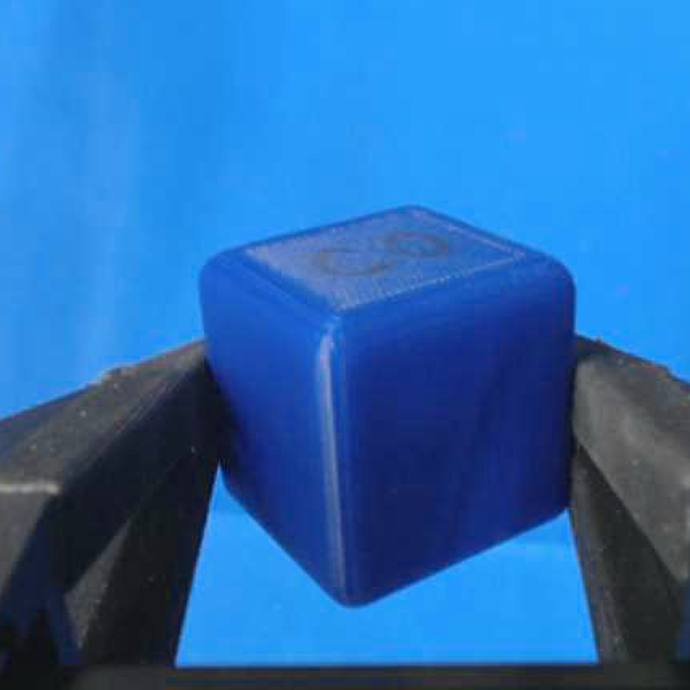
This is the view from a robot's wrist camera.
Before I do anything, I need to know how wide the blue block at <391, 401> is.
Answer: Approximately 44 millimetres
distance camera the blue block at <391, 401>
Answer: Approximately 120 millimetres
